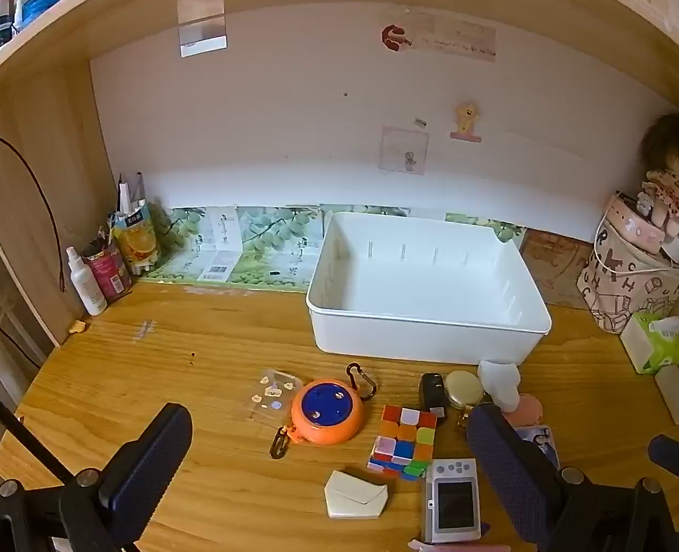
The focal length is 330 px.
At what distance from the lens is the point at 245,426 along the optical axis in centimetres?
33.6

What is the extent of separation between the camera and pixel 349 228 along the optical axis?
1.860 feet

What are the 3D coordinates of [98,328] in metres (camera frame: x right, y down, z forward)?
(-0.411, 0.079, 0.449)

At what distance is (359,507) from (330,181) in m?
0.46

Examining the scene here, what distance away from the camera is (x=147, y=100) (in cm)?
44.6

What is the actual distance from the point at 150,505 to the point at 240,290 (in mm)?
478

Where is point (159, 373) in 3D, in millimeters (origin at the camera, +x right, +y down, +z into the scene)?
(-246, 128, 389)

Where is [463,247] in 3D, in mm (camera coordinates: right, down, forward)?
(219, -54, 557)

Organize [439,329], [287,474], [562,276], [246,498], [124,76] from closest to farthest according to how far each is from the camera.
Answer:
[246,498]
[287,474]
[439,329]
[124,76]
[562,276]

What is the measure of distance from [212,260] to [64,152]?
36.1 centimetres

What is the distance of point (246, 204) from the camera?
0.56 metres

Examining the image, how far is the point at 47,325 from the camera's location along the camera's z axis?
384 millimetres

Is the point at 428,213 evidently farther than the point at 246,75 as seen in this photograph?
Yes

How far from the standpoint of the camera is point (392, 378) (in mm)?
395

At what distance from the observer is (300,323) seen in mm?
470

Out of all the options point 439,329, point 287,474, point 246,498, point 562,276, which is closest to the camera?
point 246,498

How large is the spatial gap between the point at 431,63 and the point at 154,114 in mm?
455

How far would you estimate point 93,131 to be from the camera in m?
0.45

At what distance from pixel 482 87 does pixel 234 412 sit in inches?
21.89

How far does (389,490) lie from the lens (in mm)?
279

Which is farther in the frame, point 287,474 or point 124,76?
point 124,76

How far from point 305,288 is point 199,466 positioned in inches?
12.52
